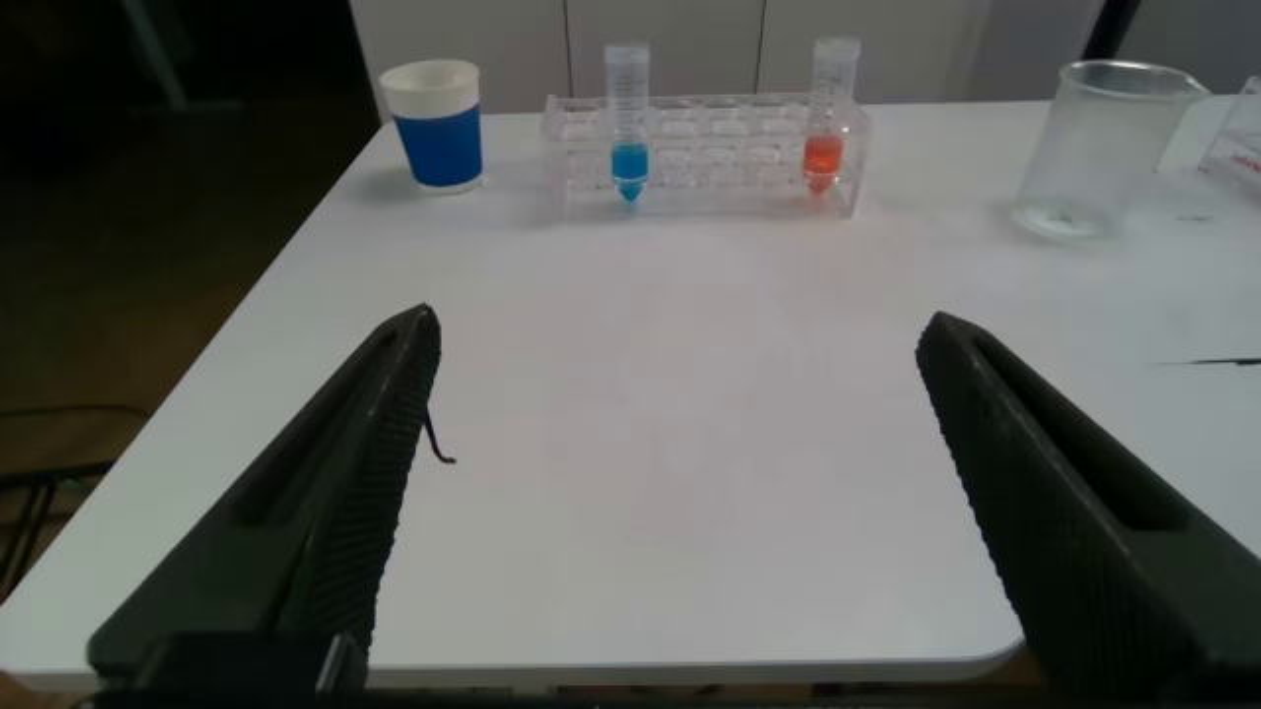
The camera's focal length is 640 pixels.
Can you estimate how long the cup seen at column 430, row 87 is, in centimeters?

My estimate is 10.6 centimeters.

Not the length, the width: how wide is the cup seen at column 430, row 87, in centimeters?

I'd say 6.3 centimeters.

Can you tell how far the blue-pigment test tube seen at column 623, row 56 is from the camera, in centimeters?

44.3 centimeters from the camera.

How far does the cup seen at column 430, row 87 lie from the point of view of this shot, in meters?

It's about 0.475 meters away.

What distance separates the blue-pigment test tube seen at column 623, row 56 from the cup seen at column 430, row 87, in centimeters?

~14.8 centimeters

